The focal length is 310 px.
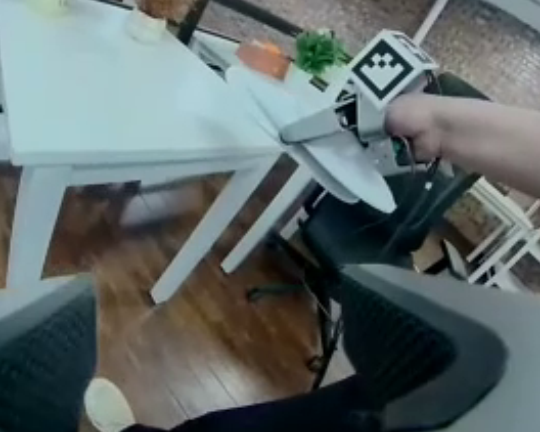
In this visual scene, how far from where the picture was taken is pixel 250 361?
1.207m

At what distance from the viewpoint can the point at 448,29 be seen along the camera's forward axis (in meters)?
3.156

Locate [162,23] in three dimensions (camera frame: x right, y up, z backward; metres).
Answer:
(-0.292, 0.528, -0.708)

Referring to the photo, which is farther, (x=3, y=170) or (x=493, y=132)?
(x=3, y=170)

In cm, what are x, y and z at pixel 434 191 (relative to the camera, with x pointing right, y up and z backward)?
(75.3, 8.0, -139.5)

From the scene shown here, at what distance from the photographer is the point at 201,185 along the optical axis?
178.8cm

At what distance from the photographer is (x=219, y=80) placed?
827 millimetres

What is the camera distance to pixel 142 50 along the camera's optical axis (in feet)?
2.233

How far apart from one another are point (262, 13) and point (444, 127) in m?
1.534

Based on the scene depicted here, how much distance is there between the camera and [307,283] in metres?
1.518

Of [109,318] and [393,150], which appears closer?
[393,150]

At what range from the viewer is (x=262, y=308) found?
1.429m

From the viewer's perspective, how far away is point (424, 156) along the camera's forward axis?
0.349 m

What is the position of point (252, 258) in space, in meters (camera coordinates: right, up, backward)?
(-0.084, -0.218, -1.612)

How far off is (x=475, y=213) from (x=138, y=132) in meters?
4.167

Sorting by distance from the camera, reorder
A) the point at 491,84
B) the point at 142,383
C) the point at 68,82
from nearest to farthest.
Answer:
the point at 68,82 → the point at 142,383 → the point at 491,84

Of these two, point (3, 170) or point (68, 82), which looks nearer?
point (68, 82)

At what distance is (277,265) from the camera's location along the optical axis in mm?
1686

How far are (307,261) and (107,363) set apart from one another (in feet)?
3.306

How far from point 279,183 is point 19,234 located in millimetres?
2031

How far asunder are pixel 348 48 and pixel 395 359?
4.523 m

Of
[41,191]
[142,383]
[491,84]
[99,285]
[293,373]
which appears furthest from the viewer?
[491,84]

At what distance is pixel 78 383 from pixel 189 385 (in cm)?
107.1
